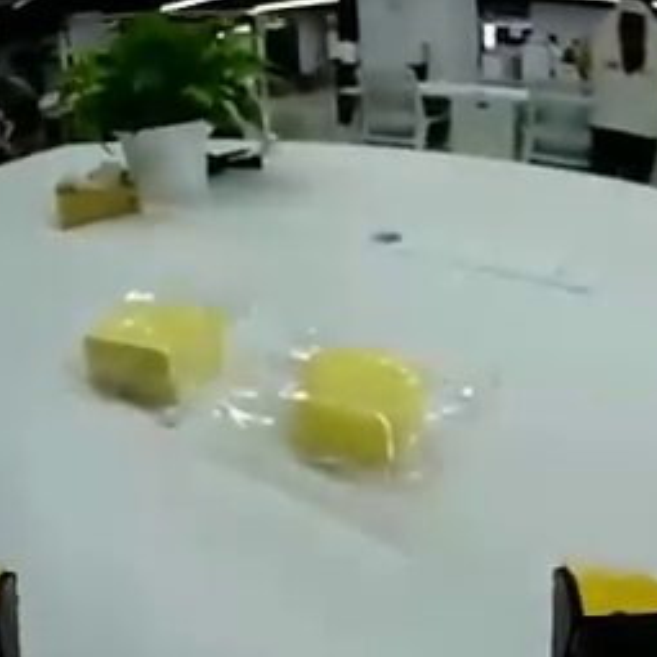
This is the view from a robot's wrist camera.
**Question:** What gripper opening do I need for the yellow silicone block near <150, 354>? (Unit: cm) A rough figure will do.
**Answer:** 10

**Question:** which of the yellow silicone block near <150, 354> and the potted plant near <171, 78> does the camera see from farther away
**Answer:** potted plant

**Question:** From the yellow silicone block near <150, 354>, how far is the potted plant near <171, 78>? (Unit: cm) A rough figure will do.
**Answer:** 59

